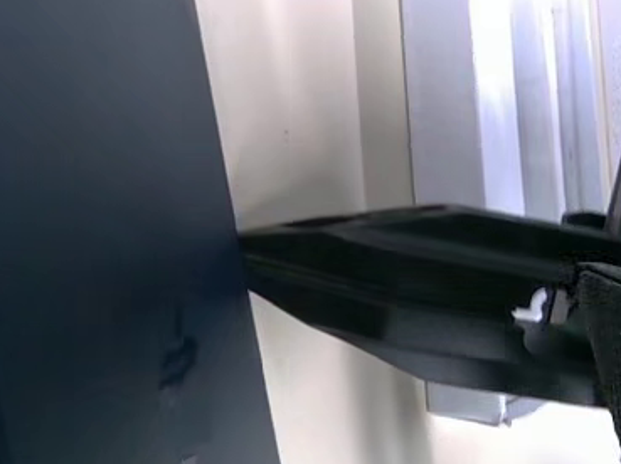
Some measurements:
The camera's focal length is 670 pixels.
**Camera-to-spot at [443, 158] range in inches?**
7.1 in

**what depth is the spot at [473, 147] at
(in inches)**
7.0 in

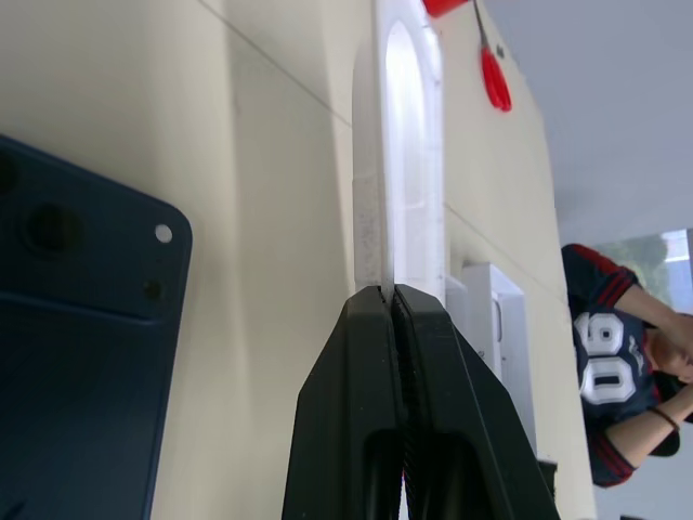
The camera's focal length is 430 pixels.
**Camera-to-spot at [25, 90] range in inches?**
5.1 in

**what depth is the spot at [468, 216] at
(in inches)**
16.5 in

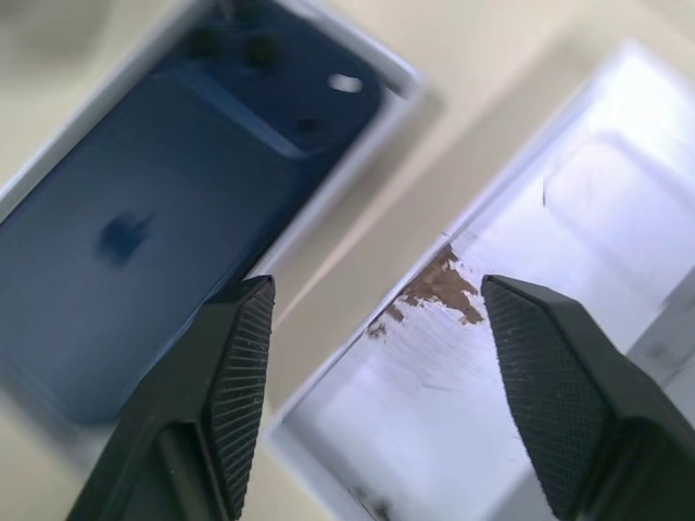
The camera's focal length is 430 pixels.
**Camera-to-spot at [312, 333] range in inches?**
6.5 in

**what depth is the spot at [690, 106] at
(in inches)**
6.5 in

